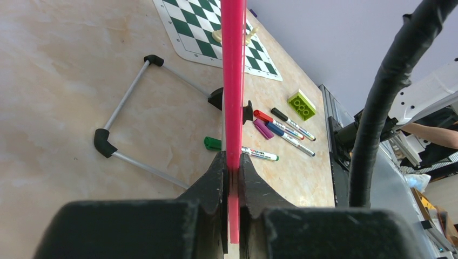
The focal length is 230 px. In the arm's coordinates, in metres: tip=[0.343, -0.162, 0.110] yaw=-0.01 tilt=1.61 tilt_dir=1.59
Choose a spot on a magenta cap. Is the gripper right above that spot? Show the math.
Magenta cap: pixel (258, 122)
Spot straight below the gripper: (164, 211)
Error right in the image ≈ 0.130 m
Error up in the image ≈ 0.189 m
Image right, in the arm's axes = (cos(yaw), sin(yaw)) = (cos(-0.01), sin(-0.01)) = (1.000, -0.010)
Image up, in the arm's axes = (-sin(yaw), cos(yaw)) = (0.010, 1.000)
Move = error right × image right + error up × image up = 0.130 × (1.000, -0.010) + 0.189 × (0.010, 1.000) = (0.132, 0.188) m
Target = tip + move = (0.343, -0.162) + (0.132, 0.188) = (0.475, 0.026) m
Length of the move = √(0.132² + 0.188²) = 0.230 m
Lined up (within 0.02 m)? 0.230 ≥ 0.02, so no
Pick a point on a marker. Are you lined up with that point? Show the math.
Marker: pixel (275, 111)
Spot straight below the gripper: (164, 211)
Error right in the image ≈ 0.181 m
Error up in the image ≈ 0.249 m
Image right, in the arm's axes = (cos(yaw), sin(yaw)) = (cos(-0.01), sin(-0.01)) = (1.000, -0.010)
Image up, in the arm's axes = (-sin(yaw), cos(yaw)) = (0.010, 1.000)
Move = error right × image right + error up × image up = 0.181 × (1.000, -0.010) + 0.249 × (0.010, 1.000) = (0.183, 0.247) m
Target = tip + move = (0.343, -0.162) + (0.183, 0.247) = (0.526, 0.085) m
Length of the move = √(0.183² + 0.247²) = 0.307 m
Lined up (within 0.02 m)? 0.307 ≥ 0.02, so no
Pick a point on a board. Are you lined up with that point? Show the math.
Board: pixel (189, 17)
Spot straight below the gripper: (164, 211)
Error right in the image ≈ -0.033 m, after correcting for the viewing angle (in raw pixels, the point is right of the landing spot)
Error up in the image ≈ 0.358 m
Image right, in the arm's axes = (cos(yaw), sin(yaw)) = (cos(-0.01), sin(-0.01)) = (1.000, -0.010)
Image up, in the arm's axes = (-sin(yaw), cos(yaw)) = (0.010, 1.000)
Move = error right × image right + error up × image up = -0.033 × (1.000, -0.010) + 0.358 × (0.010, 1.000) = (-0.029, 0.358) m
Target = tip + move = (0.343, -0.162) + (-0.029, 0.358) = (0.314, 0.196) m
Length of the move = √((-0.029)² + 0.358²) = 0.359 m
Lined up (within 0.02 m)? 0.359 ≥ 0.02, so no
